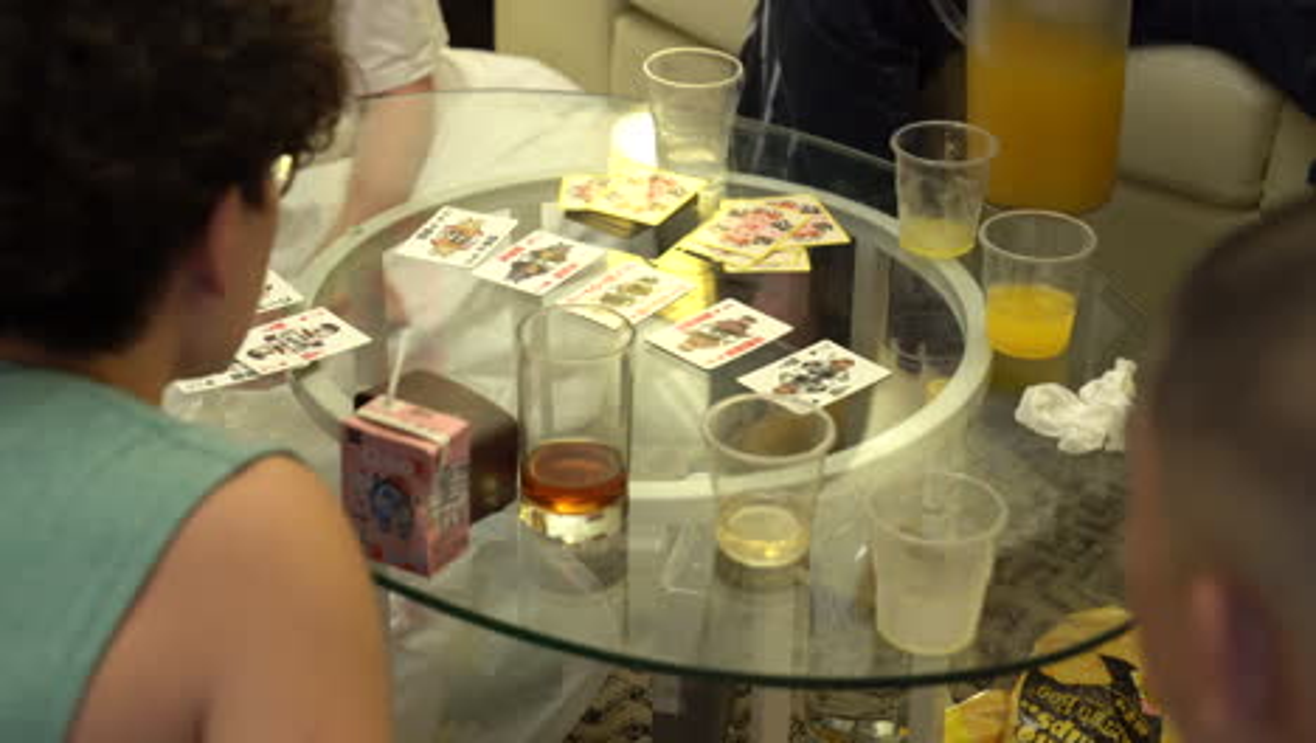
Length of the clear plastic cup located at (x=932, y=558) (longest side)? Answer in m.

I make the clear plastic cup located at (x=932, y=558) about 0.10 m.

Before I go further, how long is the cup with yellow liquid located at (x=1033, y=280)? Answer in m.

Probably 0.09 m.

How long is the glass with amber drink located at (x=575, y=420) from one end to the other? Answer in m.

My estimate is 0.14 m.

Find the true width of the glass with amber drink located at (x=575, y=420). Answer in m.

About 0.06 m across.

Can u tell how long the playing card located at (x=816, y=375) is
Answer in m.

It measures roughly 0.09 m.

